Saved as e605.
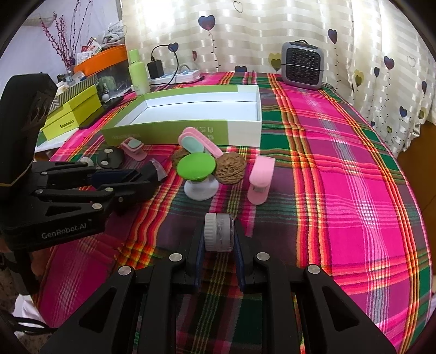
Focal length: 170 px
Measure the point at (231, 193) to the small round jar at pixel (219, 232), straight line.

It's about 0.055 metres.

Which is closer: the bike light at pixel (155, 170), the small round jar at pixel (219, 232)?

Pretty sure it's the small round jar.

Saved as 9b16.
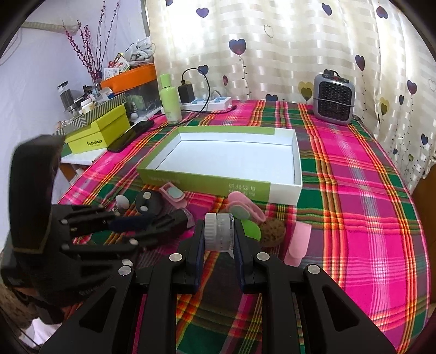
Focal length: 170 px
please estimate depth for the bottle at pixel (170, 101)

Roughly 0.423 metres.

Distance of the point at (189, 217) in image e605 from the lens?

Around 0.141 metres.

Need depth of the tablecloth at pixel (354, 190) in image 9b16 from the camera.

Somewhere near 0.188 metres.

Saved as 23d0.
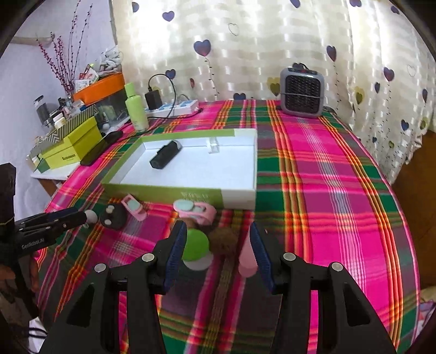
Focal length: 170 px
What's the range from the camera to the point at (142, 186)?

Around 0.210 metres.

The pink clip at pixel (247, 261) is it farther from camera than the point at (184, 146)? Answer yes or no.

no

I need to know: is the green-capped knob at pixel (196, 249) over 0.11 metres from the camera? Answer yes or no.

yes

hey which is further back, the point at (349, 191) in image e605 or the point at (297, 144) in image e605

The point at (297, 144) in image e605 is the more distant one.

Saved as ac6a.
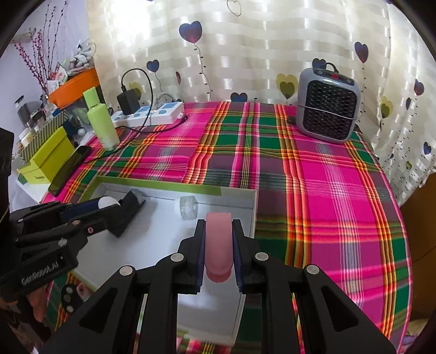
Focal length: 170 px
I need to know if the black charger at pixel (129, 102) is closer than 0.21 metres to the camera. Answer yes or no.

no

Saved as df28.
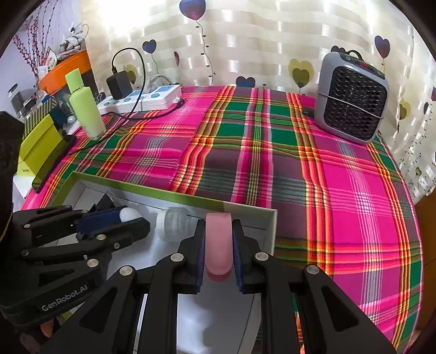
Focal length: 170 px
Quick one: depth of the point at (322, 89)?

The depth is 0.176 metres.

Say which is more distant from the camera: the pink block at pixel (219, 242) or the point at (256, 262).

The pink block at pixel (219, 242) sits farther back.

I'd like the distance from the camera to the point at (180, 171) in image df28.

That's 0.189 metres.

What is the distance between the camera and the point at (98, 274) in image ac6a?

Approximately 0.149 metres.

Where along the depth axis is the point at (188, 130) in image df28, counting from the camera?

Looks like 0.239 metres.

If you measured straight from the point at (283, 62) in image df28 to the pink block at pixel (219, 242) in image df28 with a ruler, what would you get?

It's about 0.411 metres.

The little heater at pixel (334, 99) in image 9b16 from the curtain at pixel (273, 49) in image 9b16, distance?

About 0.284 metres, straight-line.

